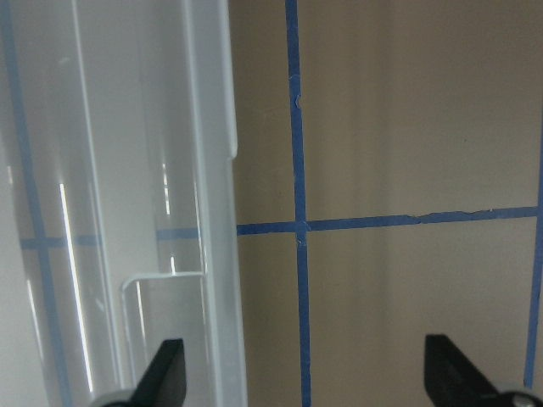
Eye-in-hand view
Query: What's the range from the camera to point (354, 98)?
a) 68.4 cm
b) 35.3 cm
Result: b) 35.3 cm
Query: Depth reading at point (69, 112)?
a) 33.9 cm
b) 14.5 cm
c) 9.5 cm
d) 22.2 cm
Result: a) 33.9 cm
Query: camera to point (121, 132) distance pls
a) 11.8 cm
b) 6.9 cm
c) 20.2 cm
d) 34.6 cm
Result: d) 34.6 cm
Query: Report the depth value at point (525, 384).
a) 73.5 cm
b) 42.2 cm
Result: b) 42.2 cm
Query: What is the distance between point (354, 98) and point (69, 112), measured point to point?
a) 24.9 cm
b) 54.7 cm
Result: a) 24.9 cm
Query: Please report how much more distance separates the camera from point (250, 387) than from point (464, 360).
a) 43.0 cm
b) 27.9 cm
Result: b) 27.9 cm
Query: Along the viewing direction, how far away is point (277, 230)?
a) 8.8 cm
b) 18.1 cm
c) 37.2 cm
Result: c) 37.2 cm
